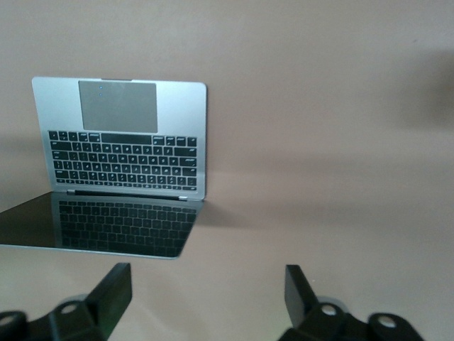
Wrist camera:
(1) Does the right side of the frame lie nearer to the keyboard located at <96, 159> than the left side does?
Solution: no
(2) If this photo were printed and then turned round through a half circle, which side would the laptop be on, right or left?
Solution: right
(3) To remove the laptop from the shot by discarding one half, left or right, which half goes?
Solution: left
